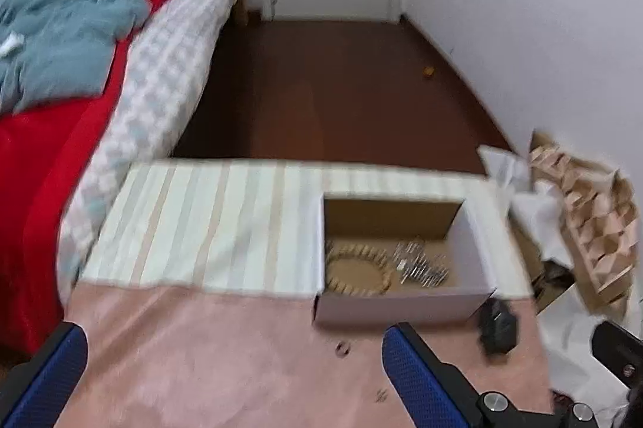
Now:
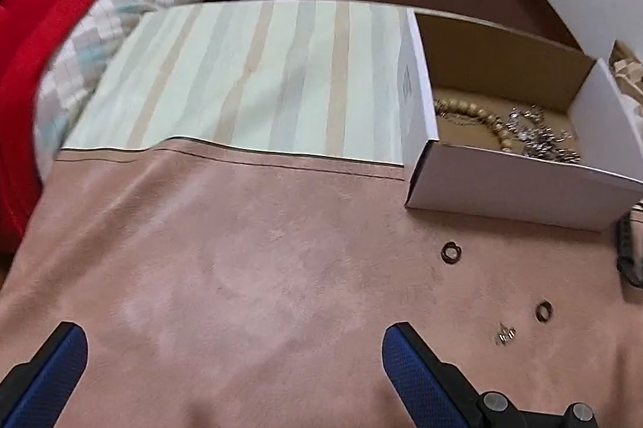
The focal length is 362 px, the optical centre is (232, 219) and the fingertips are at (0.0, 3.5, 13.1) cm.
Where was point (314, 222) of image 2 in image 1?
[256, 335]
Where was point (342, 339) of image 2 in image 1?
[274, 404]
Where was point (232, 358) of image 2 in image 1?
[210, 418]
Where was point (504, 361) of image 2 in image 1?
[382, 413]
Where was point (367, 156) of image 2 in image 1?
[290, 291]
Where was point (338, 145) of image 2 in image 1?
[271, 284]
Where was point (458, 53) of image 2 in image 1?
[355, 215]
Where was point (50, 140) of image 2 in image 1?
[68, 272]
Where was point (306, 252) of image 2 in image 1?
[251, 353]
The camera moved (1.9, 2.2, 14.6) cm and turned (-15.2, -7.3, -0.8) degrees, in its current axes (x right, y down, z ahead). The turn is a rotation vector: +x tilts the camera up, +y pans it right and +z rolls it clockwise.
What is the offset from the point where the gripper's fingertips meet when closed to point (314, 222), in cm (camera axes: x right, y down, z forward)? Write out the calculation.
In image 1: (256, 335)
Lens distortion: too large to triangulate
Depth by eye ≈ 22.1 cm
Right of the camera = (x - centre x) × depth / focal length = (314 - 232) × 22.1 / 362 = 5.0 cm
Down from the camera = (y - centre y) × depth / focal length = (222 - 219) × 22.1 / 362 = 0.2 cm
From the fingertips = (right, down, depth) - fingertips = (5.0, 0.2, 22.1) - (0.0, 3.5, 13.1) = (5.0, -3.3, 9.0) cm
Is that point where the fingertips would close? no
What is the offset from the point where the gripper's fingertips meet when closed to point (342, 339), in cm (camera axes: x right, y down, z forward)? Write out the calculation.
In image 1: (274, 404)
Lens distortion: too large to triangulate
Depth by eye ≈ 18.7 cm
Right of the camera ≈ 6.1 cm
Down from the camera ≈ 6.7 cm
From the fingertips = (right, down, depth) - fingertips = (6.1, 6.7, 18.7) - (0.0, 3.5, 13.1) = (6.1, 3.2, 5.6) cm
Is that point where the fingertips would close? no
